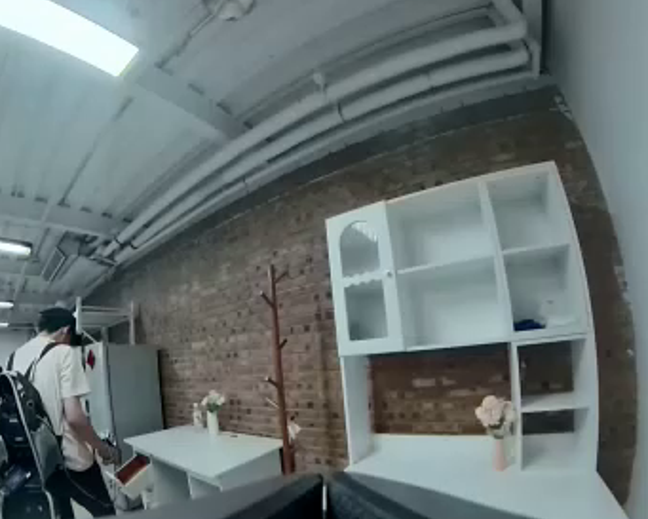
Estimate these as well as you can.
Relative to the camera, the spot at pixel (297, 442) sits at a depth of 150.1 centimeters.
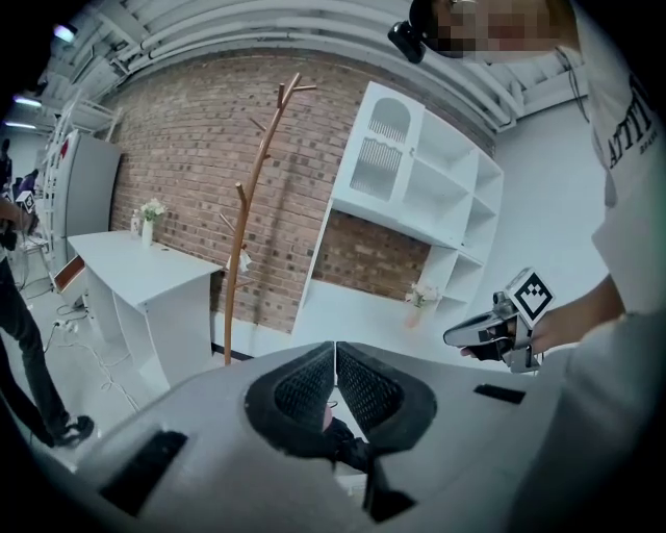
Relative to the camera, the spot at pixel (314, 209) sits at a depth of 88.1 centimeters.
